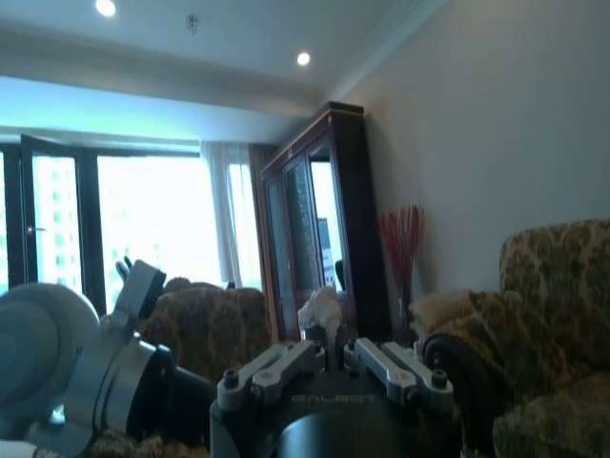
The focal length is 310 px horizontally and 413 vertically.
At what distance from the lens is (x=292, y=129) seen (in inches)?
148.73

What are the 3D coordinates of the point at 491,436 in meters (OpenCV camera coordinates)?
(0.759, 0.617, 1.256)

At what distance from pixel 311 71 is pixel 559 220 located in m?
2.337

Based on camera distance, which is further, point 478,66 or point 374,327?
point 374,327

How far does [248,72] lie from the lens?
3.006 m

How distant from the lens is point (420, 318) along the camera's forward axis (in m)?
1.985

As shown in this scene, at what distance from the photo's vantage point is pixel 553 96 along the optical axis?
68.67 inches

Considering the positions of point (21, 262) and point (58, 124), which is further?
point (21, 262)

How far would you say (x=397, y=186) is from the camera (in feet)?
8.919

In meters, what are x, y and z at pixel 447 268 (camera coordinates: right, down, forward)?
(1.072, 0.188, 2.337)

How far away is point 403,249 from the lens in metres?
2.518

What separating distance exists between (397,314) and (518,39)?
1741 millimetres

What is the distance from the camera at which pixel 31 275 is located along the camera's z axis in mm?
3045

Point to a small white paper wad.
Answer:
(318, 307)

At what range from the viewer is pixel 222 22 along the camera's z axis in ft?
7.798

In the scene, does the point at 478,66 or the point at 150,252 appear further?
the point at 150,252

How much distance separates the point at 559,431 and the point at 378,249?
190.1 centimetres

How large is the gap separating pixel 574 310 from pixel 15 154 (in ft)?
15.220
